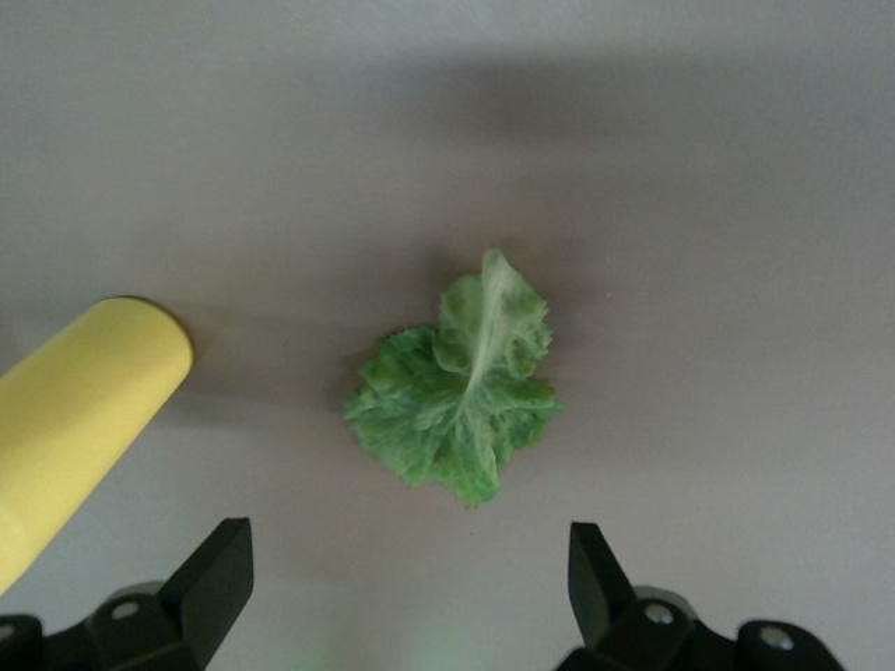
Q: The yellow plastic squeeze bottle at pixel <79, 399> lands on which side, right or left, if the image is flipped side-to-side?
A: right
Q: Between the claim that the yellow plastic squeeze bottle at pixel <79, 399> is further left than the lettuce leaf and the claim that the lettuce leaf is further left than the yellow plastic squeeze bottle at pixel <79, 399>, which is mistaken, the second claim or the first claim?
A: the second claim
